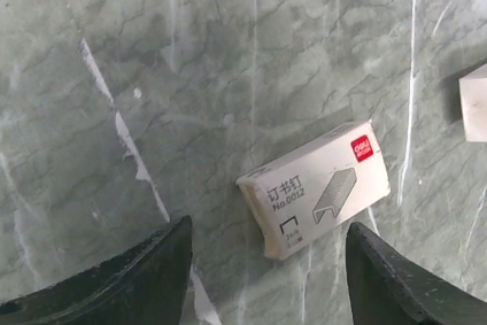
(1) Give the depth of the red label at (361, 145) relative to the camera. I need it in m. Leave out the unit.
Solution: 0.166
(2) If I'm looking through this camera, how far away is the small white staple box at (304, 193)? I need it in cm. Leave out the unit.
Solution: 15.5
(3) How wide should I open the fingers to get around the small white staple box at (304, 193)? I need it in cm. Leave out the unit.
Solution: 3.1
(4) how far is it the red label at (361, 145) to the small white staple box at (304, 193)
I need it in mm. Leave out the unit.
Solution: 29
